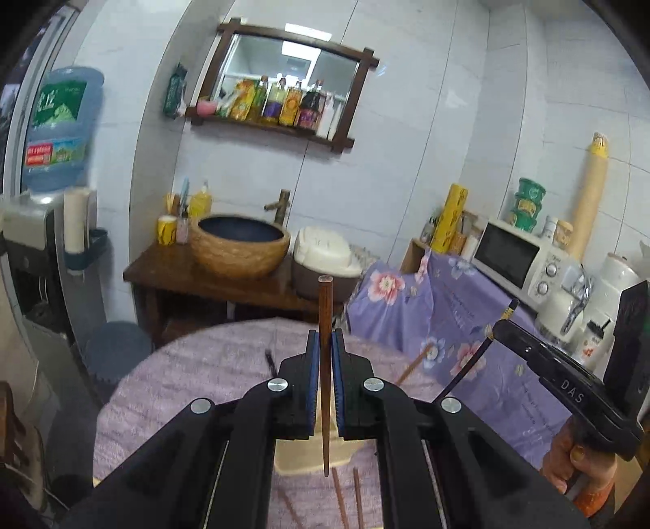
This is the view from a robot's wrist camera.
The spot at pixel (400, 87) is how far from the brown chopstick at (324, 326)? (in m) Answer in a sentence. The Euclidean distance from the brown chopstick at (324, 326) to the spot at pixel (400, 87) measures 1.353m.
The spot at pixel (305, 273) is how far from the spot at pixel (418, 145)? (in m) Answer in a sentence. The Euclidean distance from the spot at pixel (418, 145) to the spot at pixel (305, 273) measures 0.942m.
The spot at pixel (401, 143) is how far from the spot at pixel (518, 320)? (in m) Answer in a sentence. The Euclidean distance from the spot at pixel (518, 320) to the spot at pixel (401, 143) measures 0.986m.
